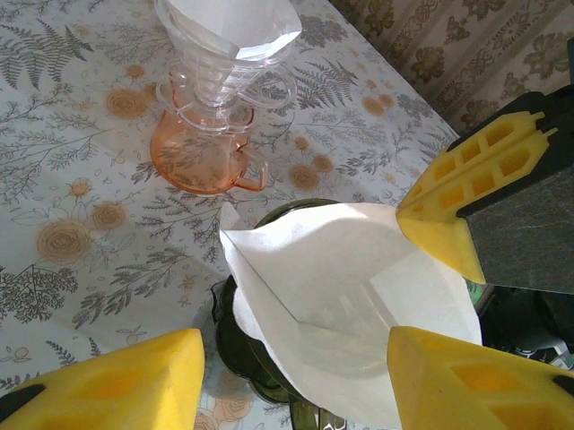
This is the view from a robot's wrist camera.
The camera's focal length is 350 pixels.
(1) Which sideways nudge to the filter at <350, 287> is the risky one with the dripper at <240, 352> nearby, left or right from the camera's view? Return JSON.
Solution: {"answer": "left"}
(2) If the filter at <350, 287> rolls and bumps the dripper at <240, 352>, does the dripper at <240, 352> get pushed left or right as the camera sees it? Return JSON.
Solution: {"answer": "left"}
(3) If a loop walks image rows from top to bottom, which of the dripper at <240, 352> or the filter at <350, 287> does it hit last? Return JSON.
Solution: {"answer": "the dripper"}
